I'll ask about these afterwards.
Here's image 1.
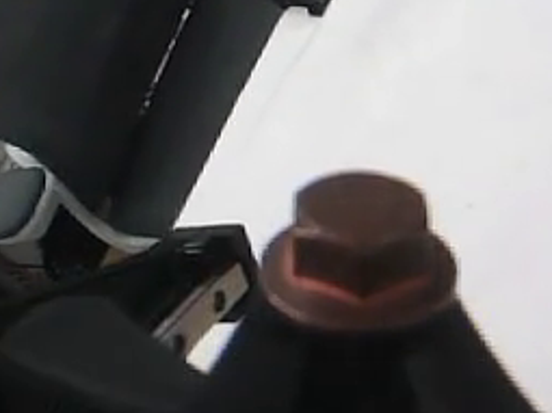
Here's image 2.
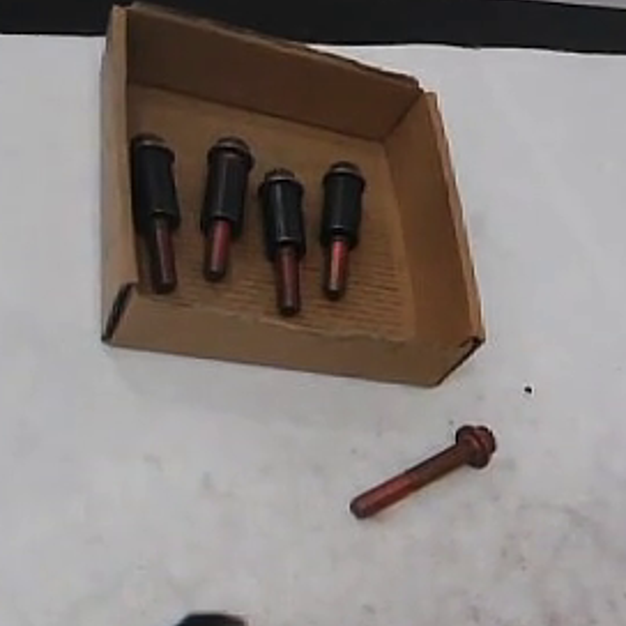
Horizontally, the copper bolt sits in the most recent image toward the right.
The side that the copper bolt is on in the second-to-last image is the right.
